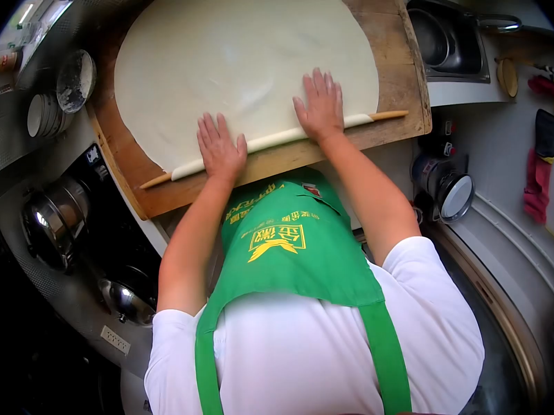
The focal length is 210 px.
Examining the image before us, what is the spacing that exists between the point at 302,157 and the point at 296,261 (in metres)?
0.353

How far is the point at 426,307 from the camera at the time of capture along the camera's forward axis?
0.156 meters

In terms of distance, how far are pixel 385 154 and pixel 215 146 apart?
53.92 inches

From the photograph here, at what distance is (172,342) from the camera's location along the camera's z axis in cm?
20.2

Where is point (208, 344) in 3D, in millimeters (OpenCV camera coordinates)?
(-76, 154, 194)

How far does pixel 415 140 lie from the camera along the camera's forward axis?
1.266 meters

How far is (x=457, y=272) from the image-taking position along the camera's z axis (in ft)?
3.327

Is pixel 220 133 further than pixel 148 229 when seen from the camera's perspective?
No

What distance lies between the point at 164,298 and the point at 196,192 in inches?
13.00

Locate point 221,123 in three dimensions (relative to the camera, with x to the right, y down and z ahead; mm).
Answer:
(-132, -200, 470)

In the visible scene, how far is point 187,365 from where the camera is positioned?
174 mm

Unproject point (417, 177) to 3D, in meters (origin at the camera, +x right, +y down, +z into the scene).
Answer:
(1.043, -0.221, 1.326)

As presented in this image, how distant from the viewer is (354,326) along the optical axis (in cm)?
17.3

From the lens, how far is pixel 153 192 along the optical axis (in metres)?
0.566

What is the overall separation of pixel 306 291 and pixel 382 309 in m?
0.083

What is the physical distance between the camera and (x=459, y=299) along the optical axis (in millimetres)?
150

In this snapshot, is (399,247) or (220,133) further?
(220,133)

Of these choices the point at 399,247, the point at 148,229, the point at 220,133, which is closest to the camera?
the point at 399,247

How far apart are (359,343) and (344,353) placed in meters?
0.017

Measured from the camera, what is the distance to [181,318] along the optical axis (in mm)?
247

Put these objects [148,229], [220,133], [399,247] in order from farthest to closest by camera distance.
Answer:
1. [148,229]
2. [220,133]
3. [399,247]

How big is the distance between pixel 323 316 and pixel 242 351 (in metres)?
0.091
